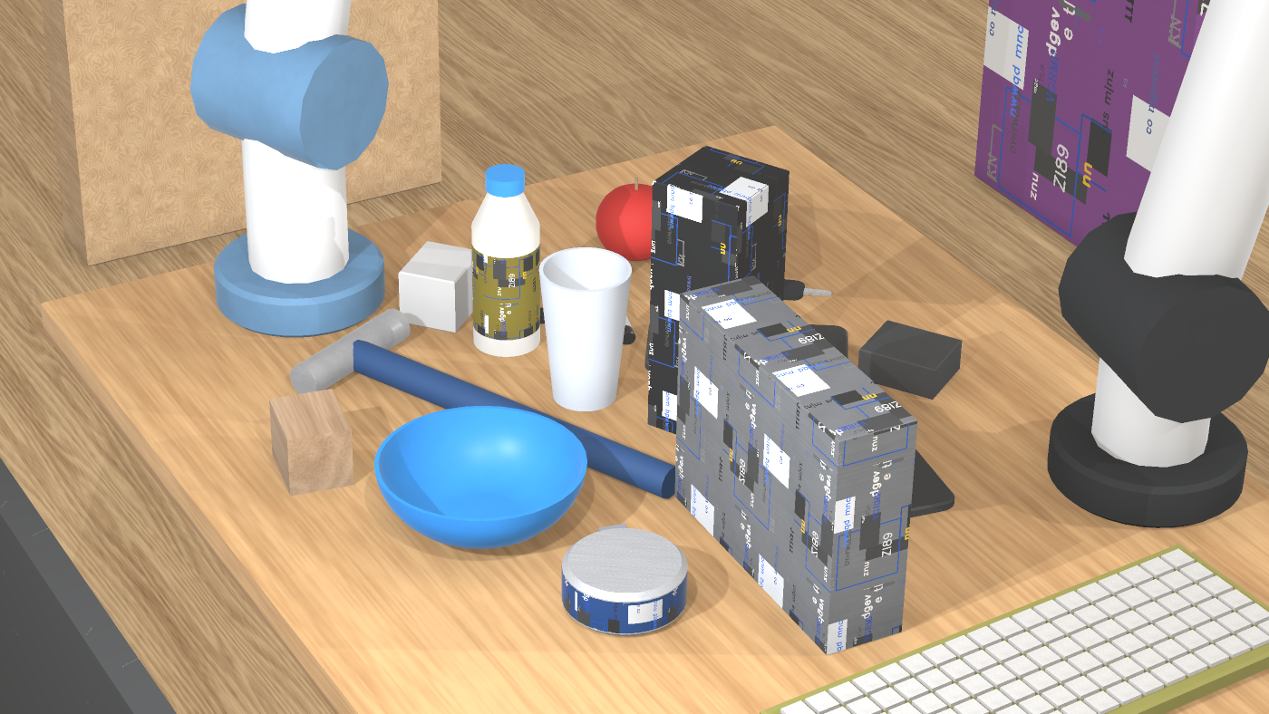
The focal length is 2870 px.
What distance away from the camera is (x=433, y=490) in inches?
80.78

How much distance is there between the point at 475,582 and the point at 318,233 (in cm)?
39.3

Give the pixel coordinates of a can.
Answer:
(624, 582)

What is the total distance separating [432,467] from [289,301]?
24.4 cm

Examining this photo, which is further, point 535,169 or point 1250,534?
point 535,169

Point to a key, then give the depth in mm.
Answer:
(799,290), 2319 mm

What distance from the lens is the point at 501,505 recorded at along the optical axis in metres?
2.043

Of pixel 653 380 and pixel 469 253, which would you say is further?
pixel 469 253

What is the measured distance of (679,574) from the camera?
1920 mm

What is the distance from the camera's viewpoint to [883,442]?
183.3 cm

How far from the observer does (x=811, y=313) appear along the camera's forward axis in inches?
90.35

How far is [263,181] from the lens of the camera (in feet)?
7.261

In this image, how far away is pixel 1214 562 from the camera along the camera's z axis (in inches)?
78.78

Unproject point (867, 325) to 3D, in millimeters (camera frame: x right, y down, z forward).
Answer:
(186, -25, 2279)

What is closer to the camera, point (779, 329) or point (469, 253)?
point (779, 329)

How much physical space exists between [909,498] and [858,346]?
39.5 cm

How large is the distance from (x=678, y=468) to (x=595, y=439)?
0.073 metres

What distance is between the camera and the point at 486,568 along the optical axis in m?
1.982

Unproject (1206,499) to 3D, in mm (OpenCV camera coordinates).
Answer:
(405, 101, 2029)
